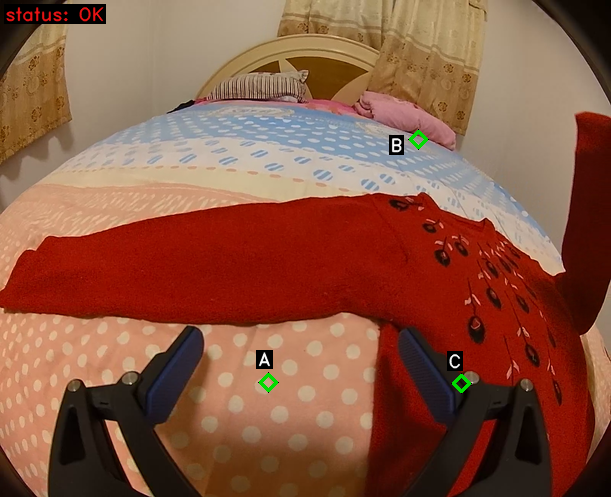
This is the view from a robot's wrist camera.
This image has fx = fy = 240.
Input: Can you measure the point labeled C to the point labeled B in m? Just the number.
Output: 1.098
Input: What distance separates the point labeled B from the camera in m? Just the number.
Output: 0.849
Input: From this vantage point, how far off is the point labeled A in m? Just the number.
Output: 0.112
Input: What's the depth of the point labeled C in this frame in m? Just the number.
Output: 0.057
